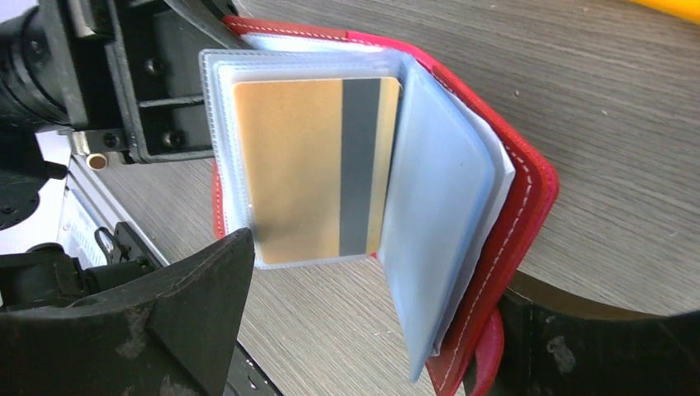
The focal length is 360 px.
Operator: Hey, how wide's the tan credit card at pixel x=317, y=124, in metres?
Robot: roughly 0.050 m
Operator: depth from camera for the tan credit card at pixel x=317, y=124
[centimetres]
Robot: roughly 11.6 cm
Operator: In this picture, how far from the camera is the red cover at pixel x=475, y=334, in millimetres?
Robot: roughly 96 mm
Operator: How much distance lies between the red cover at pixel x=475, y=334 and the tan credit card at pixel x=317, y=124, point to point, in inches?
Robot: roughly 3.1 in
